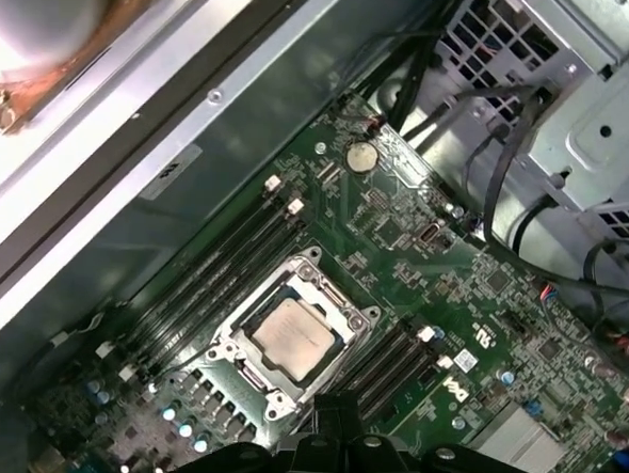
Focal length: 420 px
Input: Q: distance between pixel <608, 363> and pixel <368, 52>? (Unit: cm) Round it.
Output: 26 cm or so.
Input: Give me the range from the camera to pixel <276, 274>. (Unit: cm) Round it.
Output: 28 cm or so.
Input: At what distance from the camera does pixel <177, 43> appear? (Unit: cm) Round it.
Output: 30 cm.
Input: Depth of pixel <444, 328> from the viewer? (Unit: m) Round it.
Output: 0.28 m or so.
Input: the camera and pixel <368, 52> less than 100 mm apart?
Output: no
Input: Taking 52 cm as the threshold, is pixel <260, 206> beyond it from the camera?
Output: no
